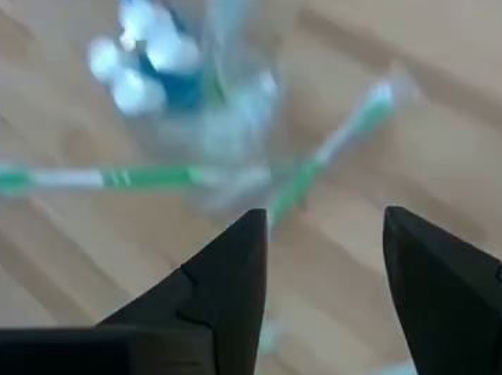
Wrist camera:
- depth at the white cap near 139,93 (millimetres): 257
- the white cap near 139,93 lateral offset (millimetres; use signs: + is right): -96
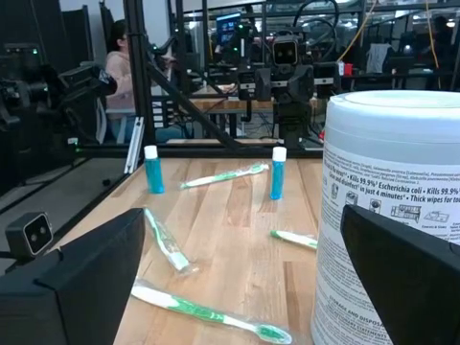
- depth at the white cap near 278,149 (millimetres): 540
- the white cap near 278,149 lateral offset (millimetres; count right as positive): 87
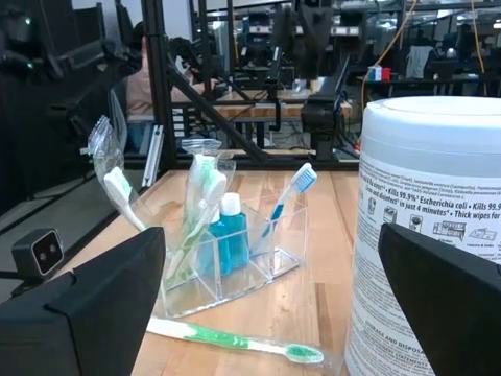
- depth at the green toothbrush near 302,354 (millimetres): 294
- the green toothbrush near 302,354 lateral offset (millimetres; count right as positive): 37
